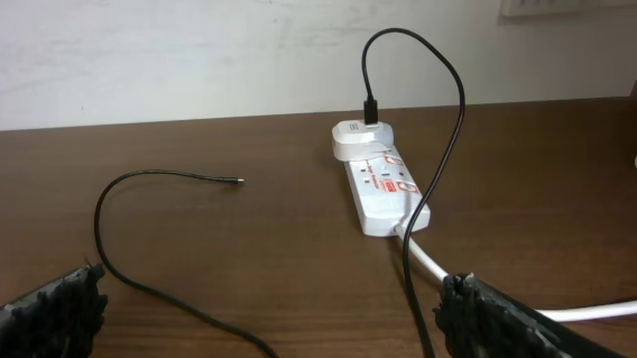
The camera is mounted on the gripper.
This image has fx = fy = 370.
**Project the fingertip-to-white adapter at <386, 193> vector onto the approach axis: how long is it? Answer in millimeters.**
roughly 246 millimeters

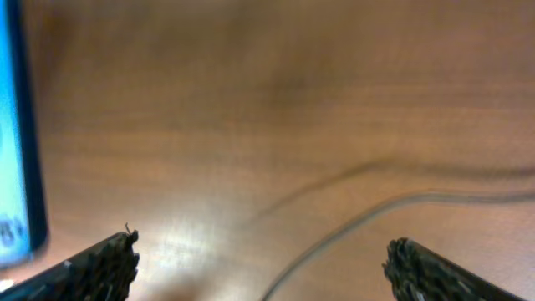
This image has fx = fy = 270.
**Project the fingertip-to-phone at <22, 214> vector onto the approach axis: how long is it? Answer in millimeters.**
roughly 16 millimeters

